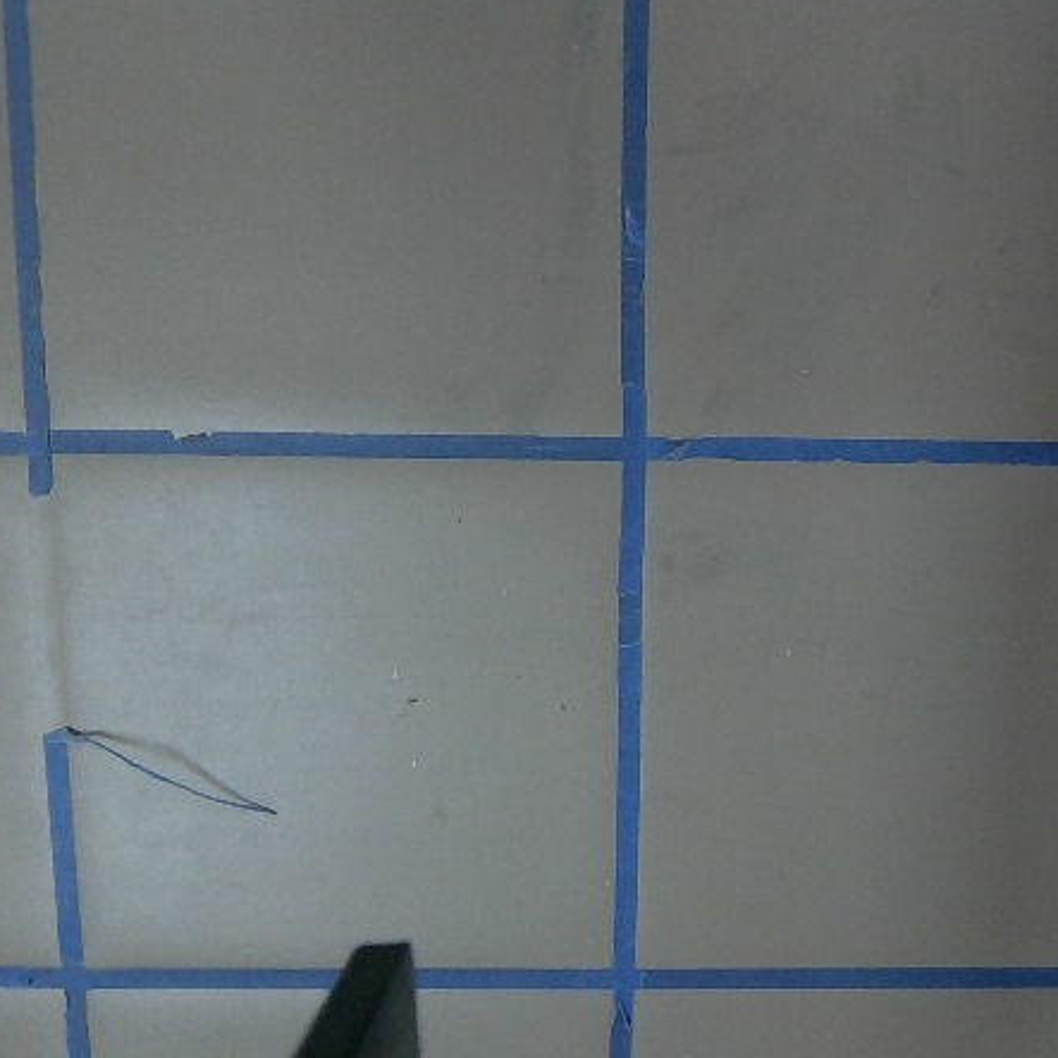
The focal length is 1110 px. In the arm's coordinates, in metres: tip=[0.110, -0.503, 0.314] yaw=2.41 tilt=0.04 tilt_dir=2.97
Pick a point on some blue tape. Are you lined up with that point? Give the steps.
Blue tape: at (29, 161)
Going straight down, the gripper lands at: (670, 628)
Gap right in the image ≈ -0.251 m
Gap up in the image ≈ 0.195 m
Image right, in the arm's axes = (cos(yaw), sin(yaw)) = (cos(2.41), sin(2.41)) = (-0.744, 0.668)
Image up, in the arm's axes = (-sin(yaw), cos(yaw)) = (-0.668, -0.744)
Move = gap right × image right + gap up × image up = -0.251 × (-0.744, 0.668) + 0.195 × (-0.668, -0.744) = (0.056, -0.313) m
Goal = tip + move = (0.110, -0.503) + (0.056, -0.313) = (0.166, -0.816) m
Distance to move = √(0.056² + (-0.313)²) = 0.318 m
Lined up (within 0.02 m)? 0.318 ≥ 0.02, so no
